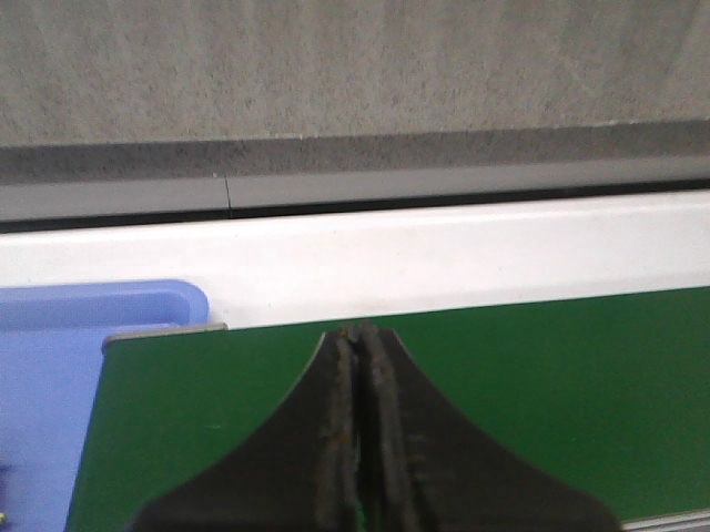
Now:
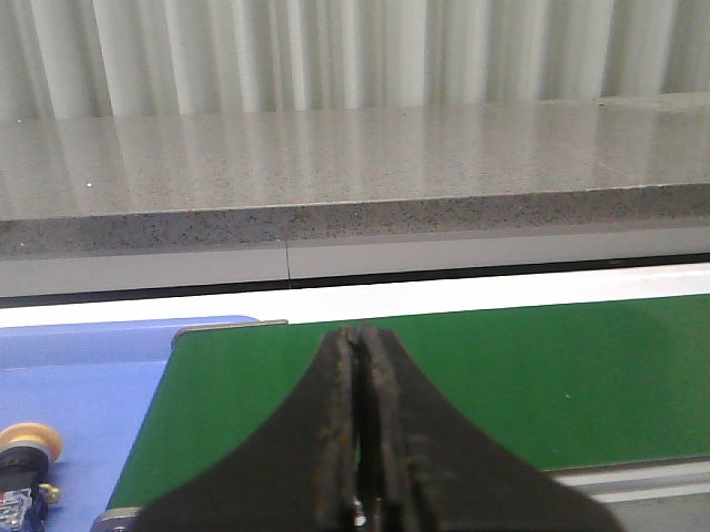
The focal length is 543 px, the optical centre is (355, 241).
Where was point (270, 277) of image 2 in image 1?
[207, 206]
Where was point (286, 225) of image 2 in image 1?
[223, 160]
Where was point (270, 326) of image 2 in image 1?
[208, 334]
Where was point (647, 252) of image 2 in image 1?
[602, 182]
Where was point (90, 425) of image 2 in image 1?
[27, 415]
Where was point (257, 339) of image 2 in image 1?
[196, 355]
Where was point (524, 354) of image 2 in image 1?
[468, 381]
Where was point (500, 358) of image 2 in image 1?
[445, 387]
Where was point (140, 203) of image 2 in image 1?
[45, 125]
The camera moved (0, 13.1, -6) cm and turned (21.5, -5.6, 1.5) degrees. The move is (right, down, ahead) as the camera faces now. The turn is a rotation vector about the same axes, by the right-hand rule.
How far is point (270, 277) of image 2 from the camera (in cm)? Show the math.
In image 1: (207, 206)
Lens distortion: small
Without the rotation = (207, 206) rotated by (-21.5, 5.6, -1.5) degrees = (259, 417)
Parallax in y = 417 - 277 = 140 px
Pixels from centre = 417 - 241 = 176 px
Depth = (focal length * move down - pixels from centre * move ahead) / parallax = (543 * 13.1 - 176 * (-6)) / 140 = (7113.3 - (-1056)) / 140 = 8169.3 / 140 = 58.4 cm
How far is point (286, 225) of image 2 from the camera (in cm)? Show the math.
In image 1: (223, 160)
Lens distortion: small
Without the rotation = (223, 160) rotated by (-21.5, 5.6, -1.5) degrees = (278, 369)
Parallax in y = 369 - 225 = 144 px
Pixels from centre = 369 - 241 = 128 px
Depth = (focal length * move down - pixels from centre * move ahead) / parallax = (543 * 13.1 - 128 * (-6)) / 144 = (7113.3 - (-768)) / 144 = 7881.3 / 144 = 54.7 cm
